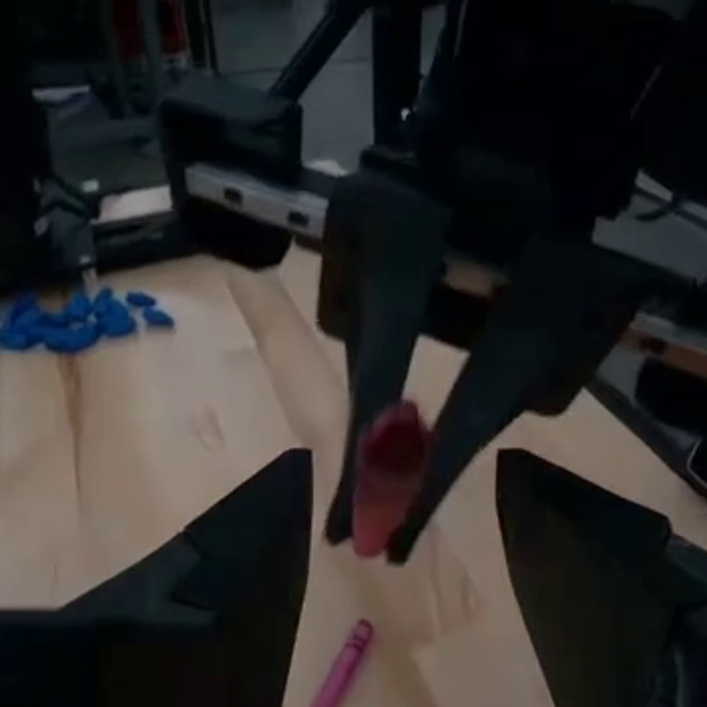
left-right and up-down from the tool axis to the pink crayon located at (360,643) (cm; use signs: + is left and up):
(0.9, -17.0)
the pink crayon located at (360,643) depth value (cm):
30.3
